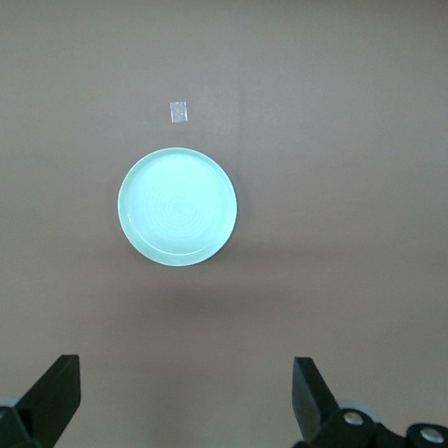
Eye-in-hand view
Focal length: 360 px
What's the minimum gripper opening that fits around the plate at x=176, y=196, in m? -> 0.19
From the camera, how far is the plate at x=176, y=196, in m? -> 0.57
